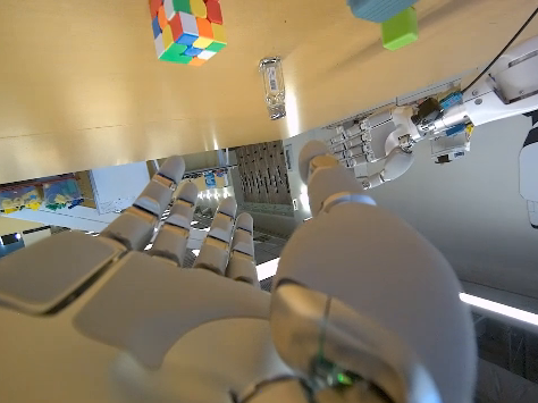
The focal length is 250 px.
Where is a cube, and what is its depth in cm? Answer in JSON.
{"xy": [188, 32], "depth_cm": 24.2}
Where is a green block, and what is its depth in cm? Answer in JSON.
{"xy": [401, 26], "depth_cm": 38.1}
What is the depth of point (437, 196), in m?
3.756
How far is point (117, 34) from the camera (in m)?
0.317
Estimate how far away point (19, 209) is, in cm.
400.4
